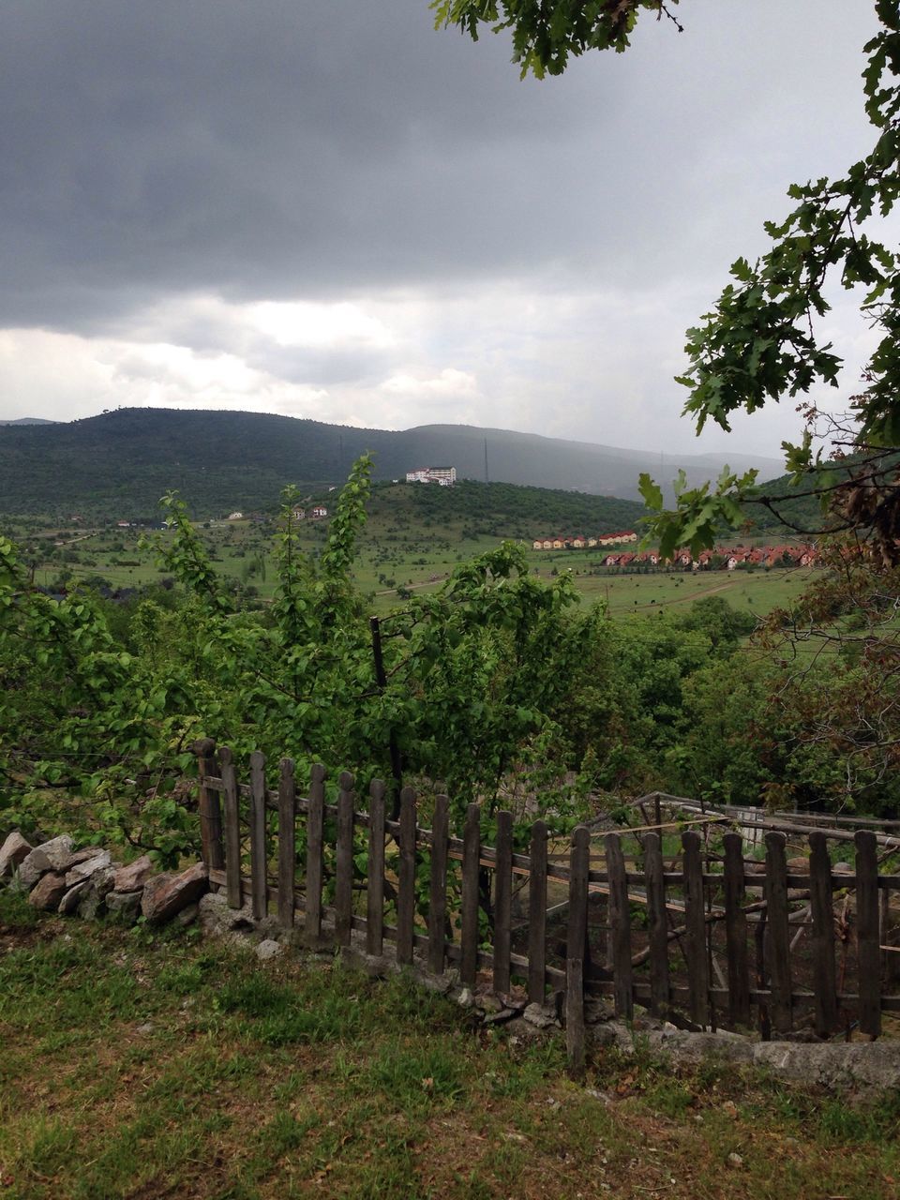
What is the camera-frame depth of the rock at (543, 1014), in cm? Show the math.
Opposite edges: (523, 1012), (560, 1024)
Actual size across the view ~ 27.6 cm
Size in the image = sqrt((560 - 523)**2 + (1024 - 1012)**2) = 39 px
Focal length ~ 780 px
Depth = focal length * actual size / size in the image = 780 * 27.6 / 39 = 552.0 cm
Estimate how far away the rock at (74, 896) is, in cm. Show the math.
Opposite edges: (82, 880), (63, 916)
Actual size across the view ~ 36.9 cm
Size in the image = sqrt((82 - 63)**2 + (916 - 880)**2) = 41 px
Depth = focal length * actual size / size in the image = 780 * 36.9 / 41 = 702.0 cm
